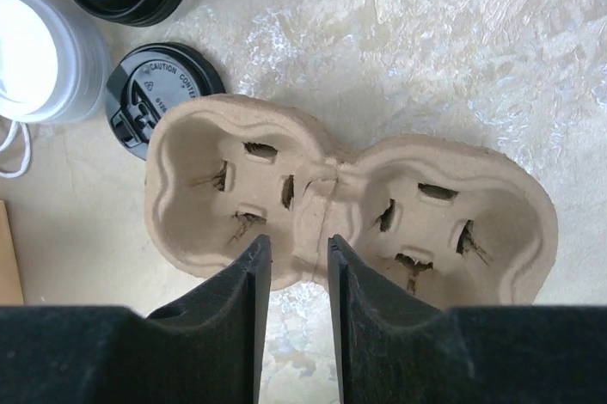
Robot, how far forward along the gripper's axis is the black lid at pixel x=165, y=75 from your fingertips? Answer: about 5.9 inches
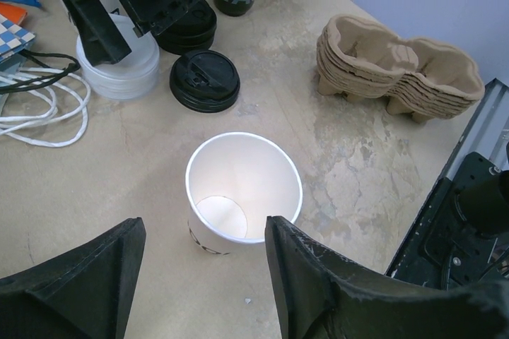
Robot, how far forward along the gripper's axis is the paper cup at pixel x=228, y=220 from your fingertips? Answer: about 3.9 inches
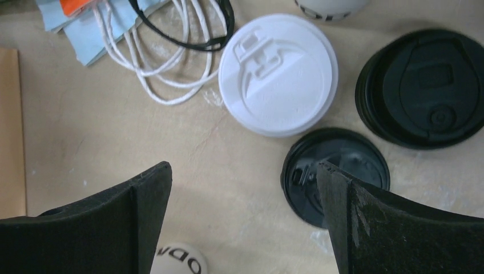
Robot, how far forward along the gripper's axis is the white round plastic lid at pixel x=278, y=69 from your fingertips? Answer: about 2.7 inches
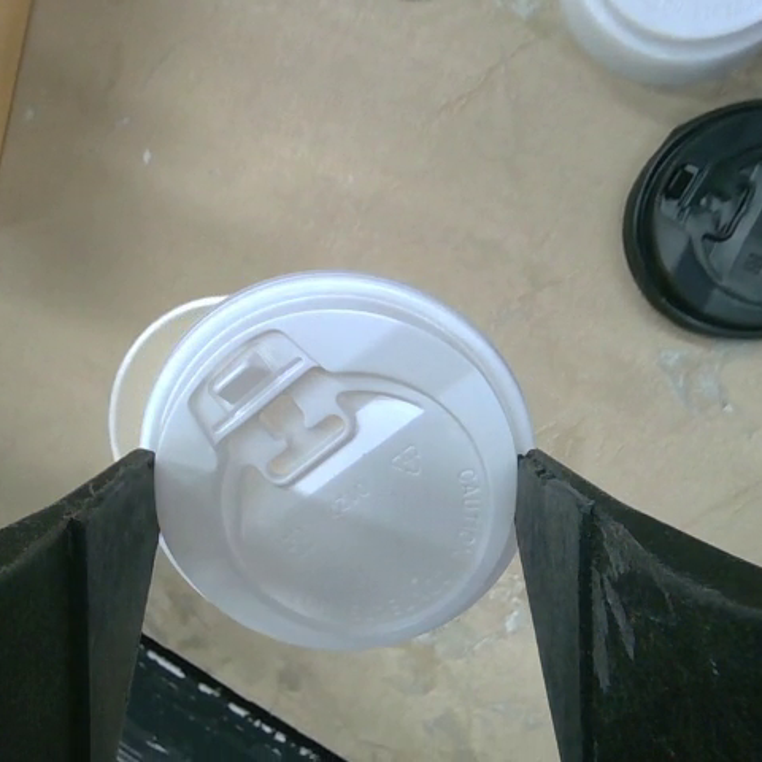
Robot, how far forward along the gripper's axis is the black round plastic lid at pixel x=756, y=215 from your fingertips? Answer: about 5.0 inches
